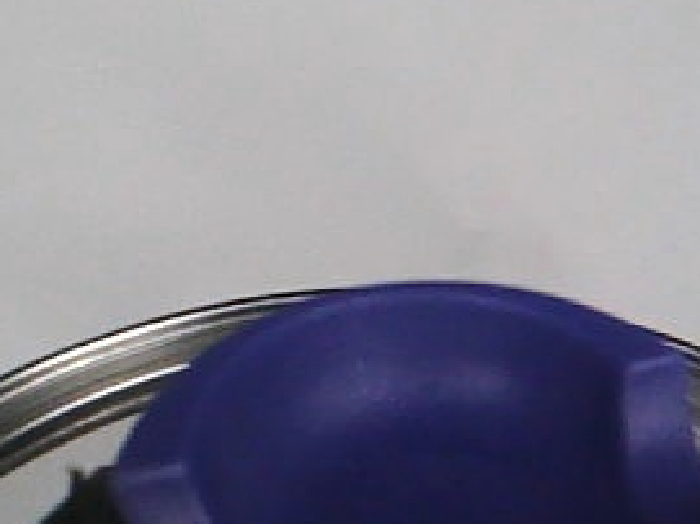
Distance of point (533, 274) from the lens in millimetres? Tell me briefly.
461 millimetres.
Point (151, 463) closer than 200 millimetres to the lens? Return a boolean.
true
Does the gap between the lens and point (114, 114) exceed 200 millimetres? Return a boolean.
true
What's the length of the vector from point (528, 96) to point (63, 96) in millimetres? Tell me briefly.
roughly 150 millimetres
